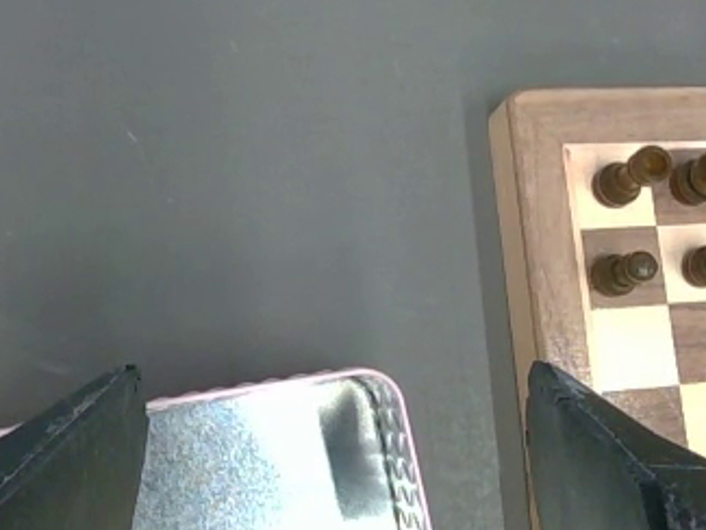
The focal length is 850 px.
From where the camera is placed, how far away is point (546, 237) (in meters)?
0.314

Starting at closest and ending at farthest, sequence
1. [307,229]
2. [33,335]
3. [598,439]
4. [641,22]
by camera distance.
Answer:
[598,439] → [33,335] → [307,229] → [641,22]

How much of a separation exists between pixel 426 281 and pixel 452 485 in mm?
77

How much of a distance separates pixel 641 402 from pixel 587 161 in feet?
0.299

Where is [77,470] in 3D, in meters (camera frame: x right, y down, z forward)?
(-0.037, 0.027, 0.111)

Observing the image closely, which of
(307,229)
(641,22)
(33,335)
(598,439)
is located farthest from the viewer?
(641,22)

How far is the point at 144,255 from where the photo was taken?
1.022ft

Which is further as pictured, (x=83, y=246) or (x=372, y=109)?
(x=372, y=109)

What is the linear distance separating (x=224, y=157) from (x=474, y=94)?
10.4 cm

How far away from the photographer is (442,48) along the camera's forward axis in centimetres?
34.7

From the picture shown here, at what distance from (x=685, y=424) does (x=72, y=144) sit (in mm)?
248

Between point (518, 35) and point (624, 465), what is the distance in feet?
0.933

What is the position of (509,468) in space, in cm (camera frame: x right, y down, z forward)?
(5.9, 7.7, 32.1)

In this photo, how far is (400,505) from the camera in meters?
0.299

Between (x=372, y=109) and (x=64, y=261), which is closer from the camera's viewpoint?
(x=64, y=261)

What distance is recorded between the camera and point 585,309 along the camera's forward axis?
0.312 m

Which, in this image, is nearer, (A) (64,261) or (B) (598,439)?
(B) (598,439)

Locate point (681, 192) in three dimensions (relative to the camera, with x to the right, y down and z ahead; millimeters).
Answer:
(122, -27, 321)

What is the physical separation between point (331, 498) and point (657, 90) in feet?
0.654

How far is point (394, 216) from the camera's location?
331 mm

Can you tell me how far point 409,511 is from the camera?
11.38 inches

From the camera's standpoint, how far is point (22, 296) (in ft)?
0.989

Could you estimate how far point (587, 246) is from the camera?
31.6 cm
